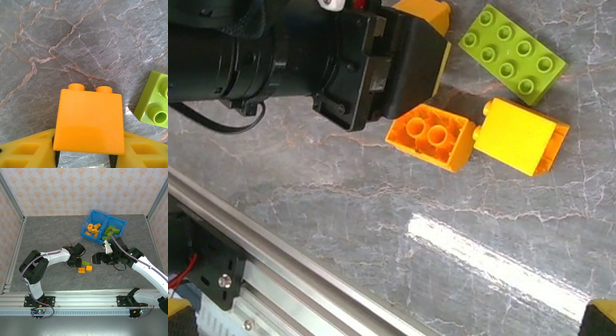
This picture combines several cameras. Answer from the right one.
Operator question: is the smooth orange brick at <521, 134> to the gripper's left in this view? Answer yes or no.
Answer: no
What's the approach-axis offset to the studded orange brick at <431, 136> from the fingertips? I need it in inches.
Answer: 7.3 inches
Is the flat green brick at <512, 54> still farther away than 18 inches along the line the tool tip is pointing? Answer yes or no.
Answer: no
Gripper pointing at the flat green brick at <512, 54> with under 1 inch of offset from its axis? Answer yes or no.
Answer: no
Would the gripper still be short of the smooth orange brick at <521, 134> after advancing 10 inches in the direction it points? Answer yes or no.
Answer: no
